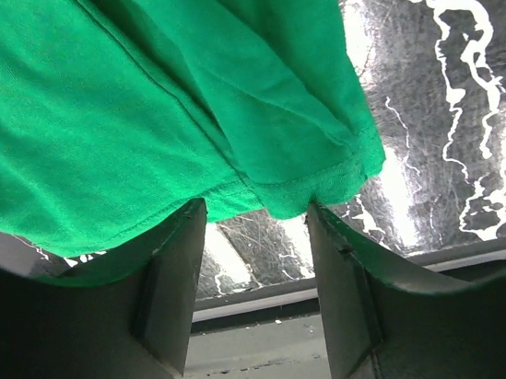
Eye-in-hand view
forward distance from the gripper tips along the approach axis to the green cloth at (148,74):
3 centimeters
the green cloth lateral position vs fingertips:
4 centimeters to the left
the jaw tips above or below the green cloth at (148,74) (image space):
below
